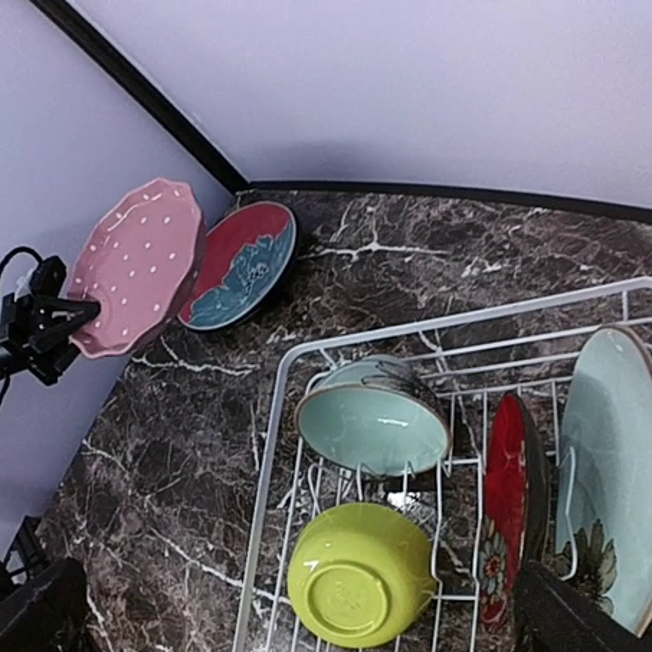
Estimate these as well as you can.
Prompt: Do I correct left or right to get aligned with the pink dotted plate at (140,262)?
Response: left

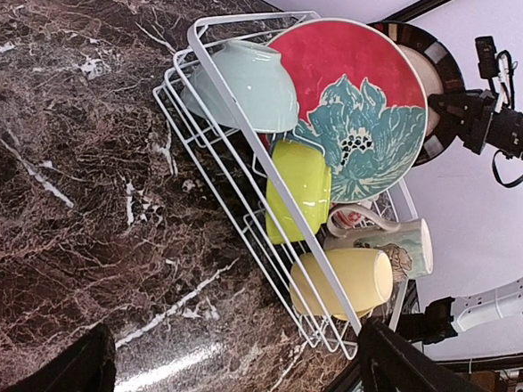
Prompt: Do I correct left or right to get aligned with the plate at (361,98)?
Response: right

